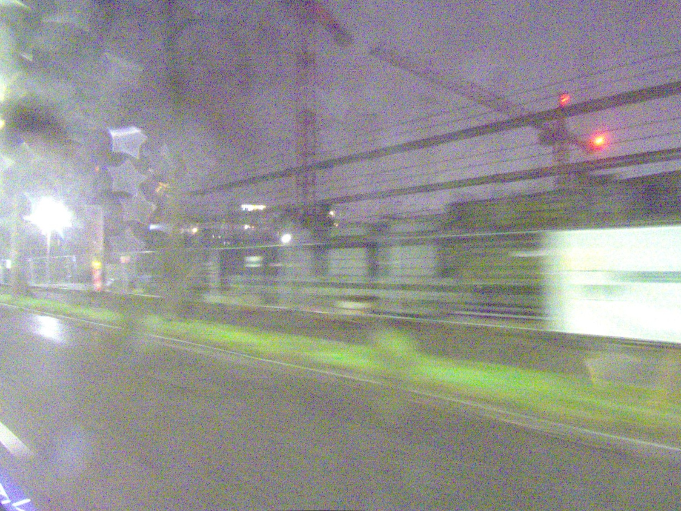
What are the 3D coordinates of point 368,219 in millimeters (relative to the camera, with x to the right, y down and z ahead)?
(1376, -1692, 20606)

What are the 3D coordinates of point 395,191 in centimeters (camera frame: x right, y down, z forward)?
(254, -287, 1968)

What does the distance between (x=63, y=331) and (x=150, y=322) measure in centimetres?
227

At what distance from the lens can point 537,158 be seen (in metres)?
15.9

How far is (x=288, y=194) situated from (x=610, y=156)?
16.1 meters

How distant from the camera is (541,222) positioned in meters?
16.8

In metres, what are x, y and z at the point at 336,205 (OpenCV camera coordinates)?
(-0.24, -2.58, 22.36)

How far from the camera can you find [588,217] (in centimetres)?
1576

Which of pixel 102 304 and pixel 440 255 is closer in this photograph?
pixel 102 304

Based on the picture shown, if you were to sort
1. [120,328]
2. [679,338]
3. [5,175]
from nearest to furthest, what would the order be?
[679,338] → [120,328] → [5,175]

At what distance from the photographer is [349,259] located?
22.8 metres

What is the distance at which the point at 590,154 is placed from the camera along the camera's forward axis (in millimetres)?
15270

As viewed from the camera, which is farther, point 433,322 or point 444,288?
point 444,288

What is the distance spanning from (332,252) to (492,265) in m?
8.70

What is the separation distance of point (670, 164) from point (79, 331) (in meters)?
18.0

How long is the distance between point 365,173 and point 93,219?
156ft

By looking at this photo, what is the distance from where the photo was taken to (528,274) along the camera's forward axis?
1705 cm

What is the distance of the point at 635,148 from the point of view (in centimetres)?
1414

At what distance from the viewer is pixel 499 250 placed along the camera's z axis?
17.2m

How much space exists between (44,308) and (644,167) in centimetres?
2132

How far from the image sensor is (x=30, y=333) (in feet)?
32.3

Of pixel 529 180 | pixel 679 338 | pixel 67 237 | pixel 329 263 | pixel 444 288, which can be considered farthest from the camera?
pixel 67 237
